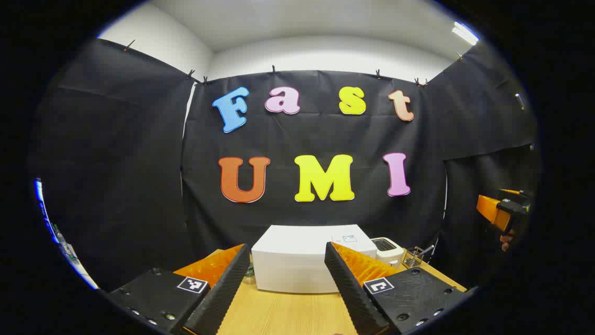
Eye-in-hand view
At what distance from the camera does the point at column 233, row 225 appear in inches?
34.3 inches
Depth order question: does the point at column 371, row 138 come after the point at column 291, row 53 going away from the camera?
no
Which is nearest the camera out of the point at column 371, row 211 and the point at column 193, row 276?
the point at column 193, row 276
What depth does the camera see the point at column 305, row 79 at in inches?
40.0 inches
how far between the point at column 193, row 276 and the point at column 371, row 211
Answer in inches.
37.4 inches
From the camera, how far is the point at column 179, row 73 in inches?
30.4 inches
